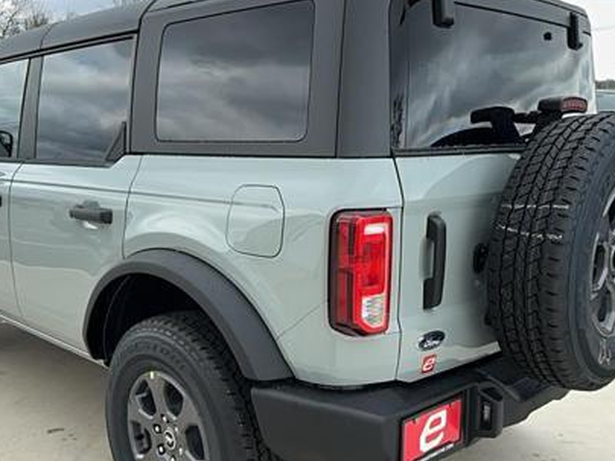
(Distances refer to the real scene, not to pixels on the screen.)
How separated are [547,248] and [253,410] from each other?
964 mm

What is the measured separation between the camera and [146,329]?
7.79 ft

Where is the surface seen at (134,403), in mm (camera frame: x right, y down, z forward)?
(-625, 627, 2491)

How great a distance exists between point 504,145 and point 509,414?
0.87 metres

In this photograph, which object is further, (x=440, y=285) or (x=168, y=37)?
(x=168, y=37)

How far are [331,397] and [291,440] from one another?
6.8 inches

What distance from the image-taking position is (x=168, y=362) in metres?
2.26

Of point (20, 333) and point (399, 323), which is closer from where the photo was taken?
point (399, 323)

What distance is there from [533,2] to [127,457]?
85.9 inches

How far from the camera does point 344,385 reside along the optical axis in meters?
1.98

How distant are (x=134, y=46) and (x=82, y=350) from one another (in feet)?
4.12

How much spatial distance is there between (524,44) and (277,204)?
113 cm

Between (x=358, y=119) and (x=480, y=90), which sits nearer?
(x=358, y=119)

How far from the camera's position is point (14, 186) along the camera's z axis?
3084mm

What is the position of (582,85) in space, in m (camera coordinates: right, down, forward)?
(1.07, -0.56, 2.89)

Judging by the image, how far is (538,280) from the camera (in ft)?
6.52

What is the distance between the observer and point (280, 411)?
2003 mm

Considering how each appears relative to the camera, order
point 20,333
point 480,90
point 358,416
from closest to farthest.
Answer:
point 358,416 → point 480,90 → point 20,333

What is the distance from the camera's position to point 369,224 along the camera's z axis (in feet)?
6.14

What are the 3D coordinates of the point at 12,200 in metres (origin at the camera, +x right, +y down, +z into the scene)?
(-1.31, -0.14, 3.09)

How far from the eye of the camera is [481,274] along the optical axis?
221 cm

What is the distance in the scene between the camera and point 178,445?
7.64 feet

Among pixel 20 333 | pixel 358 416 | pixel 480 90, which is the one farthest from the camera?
pixel 20 333
